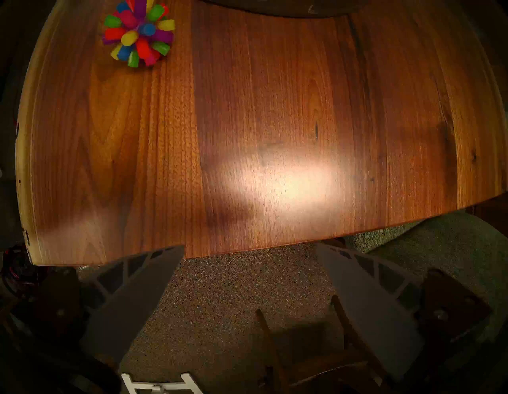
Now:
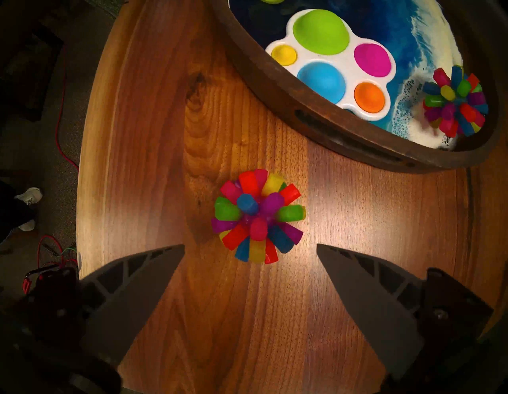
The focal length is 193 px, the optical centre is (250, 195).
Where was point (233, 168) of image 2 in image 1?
hidden
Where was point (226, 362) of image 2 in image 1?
[127, 193]
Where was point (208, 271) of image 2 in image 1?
[108, 102]
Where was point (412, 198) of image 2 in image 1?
[287, 34]
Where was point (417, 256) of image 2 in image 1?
[299, 80]
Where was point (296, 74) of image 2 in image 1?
out of view
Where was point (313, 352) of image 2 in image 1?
[209, 174]
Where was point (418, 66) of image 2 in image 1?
out of view
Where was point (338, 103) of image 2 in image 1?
out of view
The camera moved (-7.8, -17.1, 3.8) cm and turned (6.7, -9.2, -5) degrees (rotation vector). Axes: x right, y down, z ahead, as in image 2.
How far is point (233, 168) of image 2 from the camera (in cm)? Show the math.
Same point in image 1: hidden, so can't triangulate
Estimated depth ≈ 19.4 cm
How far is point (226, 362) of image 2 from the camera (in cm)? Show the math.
Same point in image 1: (127, 193)
Lens distortion: too large to triangulate
Estimated depth ≈ 18.7 cm
